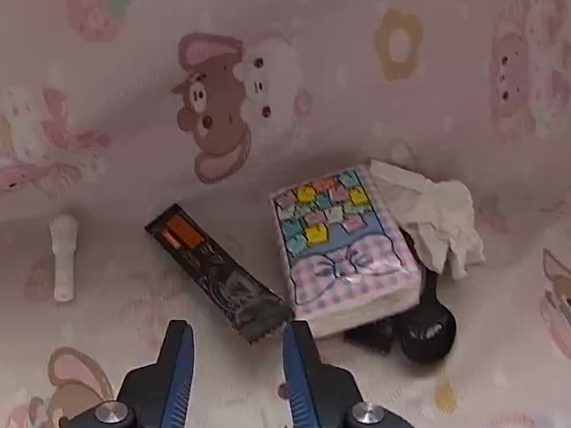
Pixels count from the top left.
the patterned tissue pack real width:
2.0 inches.
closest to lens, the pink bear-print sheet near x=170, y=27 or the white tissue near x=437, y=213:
The pink bear-print sheet.
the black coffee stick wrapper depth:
6.4 inches.
